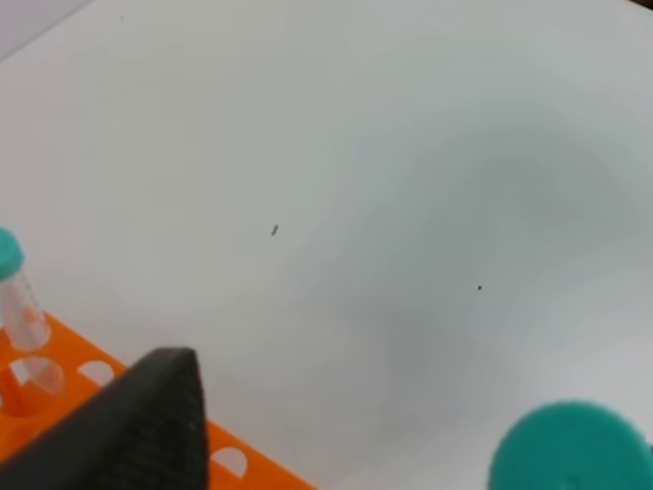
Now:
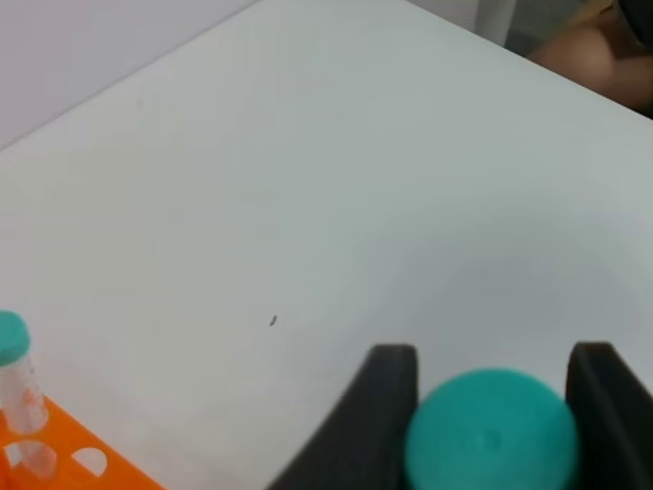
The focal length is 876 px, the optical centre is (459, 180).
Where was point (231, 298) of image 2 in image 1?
[231, 205]
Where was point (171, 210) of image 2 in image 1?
[164, 120]
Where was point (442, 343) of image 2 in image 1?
[446, 241]
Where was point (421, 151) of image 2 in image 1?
[416, 51]
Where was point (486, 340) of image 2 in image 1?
[489, 237]
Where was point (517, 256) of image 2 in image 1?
[518, 153]
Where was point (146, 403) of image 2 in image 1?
[152, 311]
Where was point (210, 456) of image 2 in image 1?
[219, 358]
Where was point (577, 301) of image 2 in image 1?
[580, 195]
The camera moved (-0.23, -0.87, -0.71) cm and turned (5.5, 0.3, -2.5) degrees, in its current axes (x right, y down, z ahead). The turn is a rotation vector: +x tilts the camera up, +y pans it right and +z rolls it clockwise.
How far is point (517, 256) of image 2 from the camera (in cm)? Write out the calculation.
Match in image 1: (518, 153)
Lens distortion: small
Without the rotation = (518, 153) rotated by (-5.5, -0.3, 2.5) degrees = (513, 240)
Parallax in y = 240 - 256 = -16 px
Pixels from centre = 240 - 180 = 60 px
Depth = (focal length × move down - pixels from centre × move ahead) / parallax = (876 × (-0.87) - 60 × (-0.71)) / (-16) = (-762.12 - (-42.6)) / (-16) = -719.52 / (-16) = 45.0 cm
